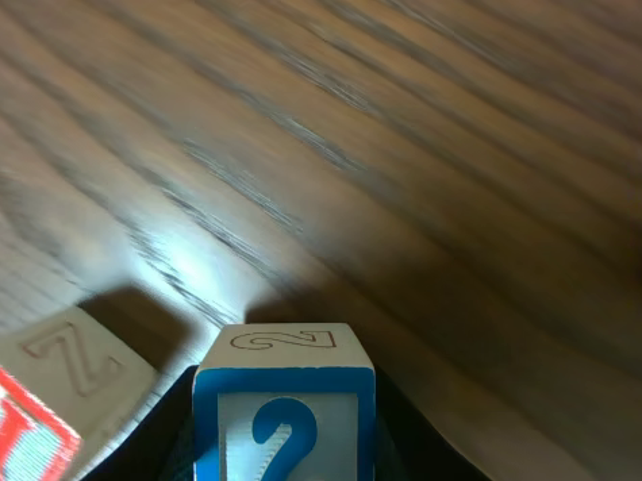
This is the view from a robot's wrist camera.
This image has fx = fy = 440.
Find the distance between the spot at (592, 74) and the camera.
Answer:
About 8.6cm.
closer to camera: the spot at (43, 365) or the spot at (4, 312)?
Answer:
That's the spot at (43, 365).
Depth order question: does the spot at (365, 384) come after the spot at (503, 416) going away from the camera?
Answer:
nope
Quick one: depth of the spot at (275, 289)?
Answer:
The camera is 10.2cm from the spot at (275, 289).
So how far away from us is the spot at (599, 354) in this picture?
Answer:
About 9.4cm.
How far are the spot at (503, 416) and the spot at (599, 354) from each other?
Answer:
Looks like 2.3cm.
